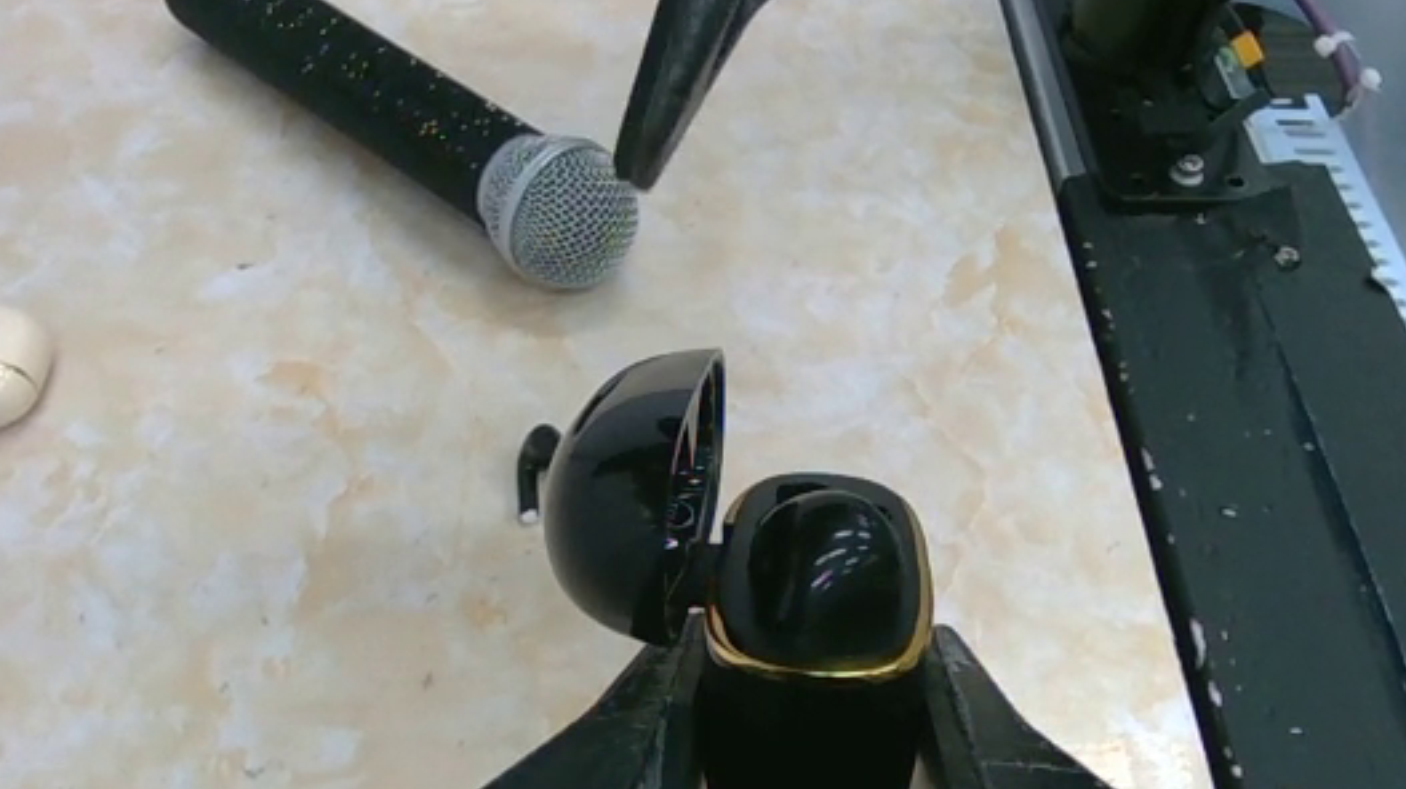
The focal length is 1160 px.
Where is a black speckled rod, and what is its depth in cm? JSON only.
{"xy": [409, 113], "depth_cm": 40.8}
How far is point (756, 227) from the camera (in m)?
0.44
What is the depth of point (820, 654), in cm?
10.5
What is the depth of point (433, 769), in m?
0.31
